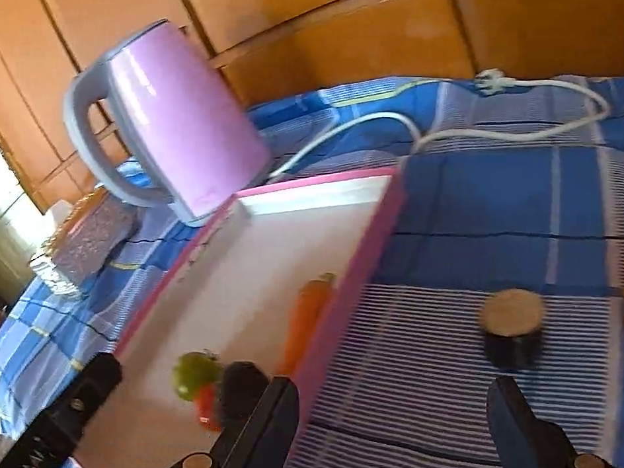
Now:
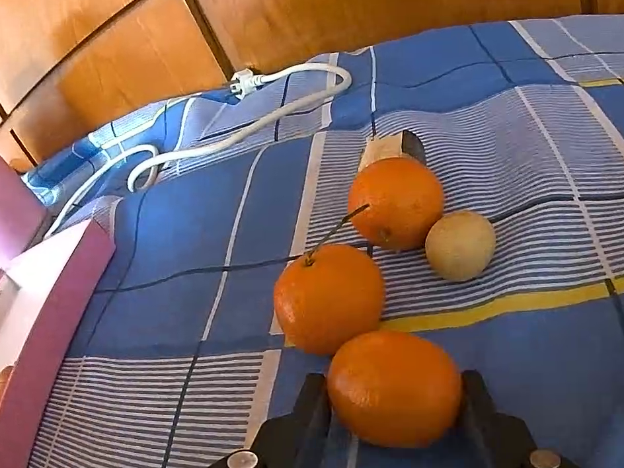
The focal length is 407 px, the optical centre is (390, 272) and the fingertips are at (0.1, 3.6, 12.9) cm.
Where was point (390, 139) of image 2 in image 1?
out of view
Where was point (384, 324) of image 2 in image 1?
out of view
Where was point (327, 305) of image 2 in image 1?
out of view
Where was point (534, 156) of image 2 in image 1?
out of view
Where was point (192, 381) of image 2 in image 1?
[549, 312]
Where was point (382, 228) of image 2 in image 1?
out of view
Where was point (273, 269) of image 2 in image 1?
[594, 242]
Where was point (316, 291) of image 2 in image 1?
out of view
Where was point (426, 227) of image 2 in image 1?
out of view
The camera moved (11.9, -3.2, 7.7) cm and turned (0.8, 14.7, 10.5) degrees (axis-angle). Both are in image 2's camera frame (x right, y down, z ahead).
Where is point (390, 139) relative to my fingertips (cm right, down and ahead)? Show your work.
In image 1: out of view, so can't triangulate
Estimated depth ≈ 18.6 cm
Right of the camera ≈ 0.0 cm
Down from the camera ≈ -6.3 cm
Offset = (right, down, depth) − fingertips = (0.0, -6.3, 18.6) − (0.1, 3.6, 12.9) = (-0.1, -9.9, 5.7) cm
Between the fingers? no
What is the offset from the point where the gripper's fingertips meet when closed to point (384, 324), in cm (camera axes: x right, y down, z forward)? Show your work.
In image 1: out of view, so can't triangulate
Estimated depth ≈ 14.9 cm
Right of the camera = (x − centre x) × depth ÷ focal length = (384 − 390) × 14.9 ÷ 407 = -0.2 cm
Down from the camera = (y − centre y) × depth ÷ focal length = (324 − 272) × 14.9 ÷ 407 = 1.9 cm
Offset = (right, down, depth) − fingertips = (-0.2, 1.9, 14.9) − (0.1, 3.6, 12.9) = (-0.3, -1.7, 2.0) cm
Between the fingers? no
